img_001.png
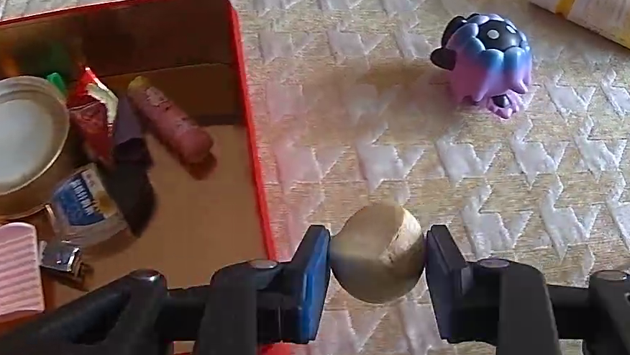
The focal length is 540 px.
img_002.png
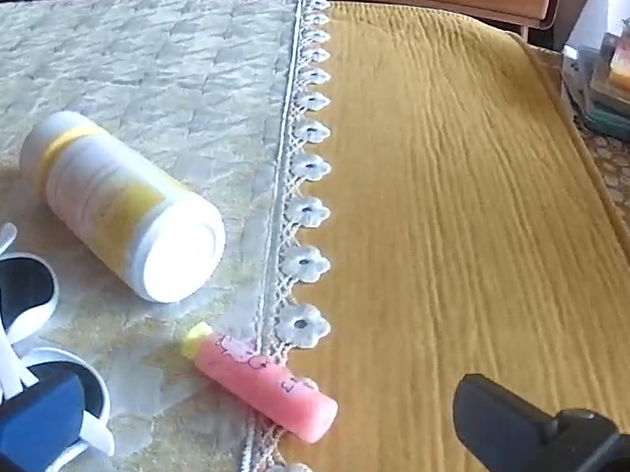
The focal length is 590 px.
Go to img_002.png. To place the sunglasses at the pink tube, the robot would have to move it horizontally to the right in the image.
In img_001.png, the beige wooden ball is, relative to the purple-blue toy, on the left.
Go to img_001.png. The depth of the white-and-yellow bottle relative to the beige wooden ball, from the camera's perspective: farther.
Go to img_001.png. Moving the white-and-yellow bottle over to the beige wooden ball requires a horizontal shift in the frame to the left.
